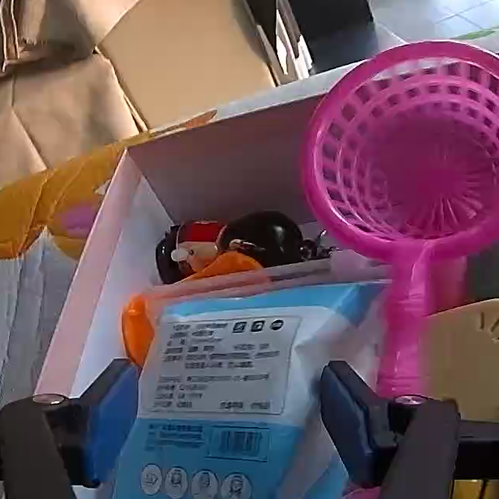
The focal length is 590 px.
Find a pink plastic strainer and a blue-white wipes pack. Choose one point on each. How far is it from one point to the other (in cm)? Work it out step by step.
Pink plastic strainer: at (427, 152), depth ≈ 17.9 cm
Blue-white wipes pack: at (227, 448), depth ≈ 15.2 cm
Difference across the image ≈ 10.6 cm
Depth difference = 17.9 - 15.2 = 2.7 cm
Straight-line distance = √(difference across the image² + depth difference²) = √(10.6² + 2.7²) = 10.9 cm
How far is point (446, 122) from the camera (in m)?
0.175
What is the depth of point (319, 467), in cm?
14.5
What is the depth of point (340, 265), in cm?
18.6
